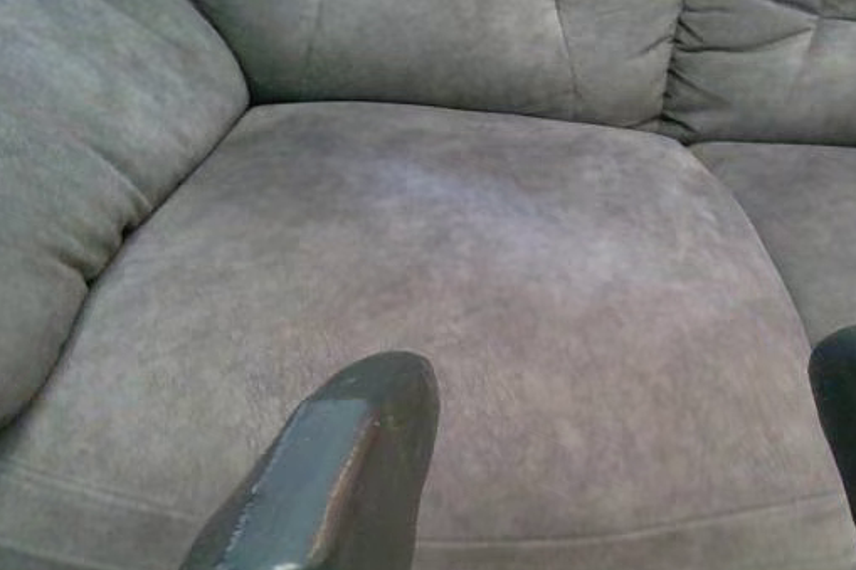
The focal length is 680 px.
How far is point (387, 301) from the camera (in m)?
0.414
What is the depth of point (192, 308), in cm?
40.0
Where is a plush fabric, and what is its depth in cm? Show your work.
Pixel: (550, 56)
Edges: (241, 61), (668, 61)
Size in pixels = 668 - 241 = 427 px
True size ≈ 43.9 cm
Depth = focal length · true size / size in pixels = 680 · 43.9 / 427 = 69.9 cm
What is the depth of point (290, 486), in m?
0.061
